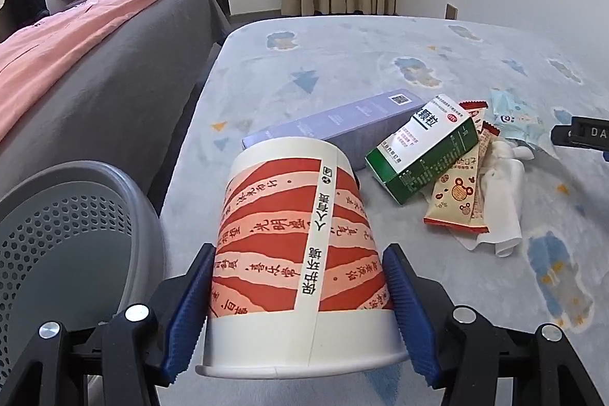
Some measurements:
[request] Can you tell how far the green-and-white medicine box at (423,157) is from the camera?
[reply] The range from the camera to the green-and-white medicine box at (423,157) is 7.9 inches.
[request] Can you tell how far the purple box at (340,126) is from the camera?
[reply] The range from the camera to the purple box at (340,126) is 8.8 inches.
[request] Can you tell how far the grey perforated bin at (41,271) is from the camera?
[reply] The range from the camera to the grey perforated bin at (41,271) is 10.9 inches.
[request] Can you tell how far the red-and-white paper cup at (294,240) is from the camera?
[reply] The range from the camera to the red-and-white paper cup at (294,240) is 3.6 inches.
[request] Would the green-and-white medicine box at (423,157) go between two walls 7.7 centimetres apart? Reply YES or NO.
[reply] YES
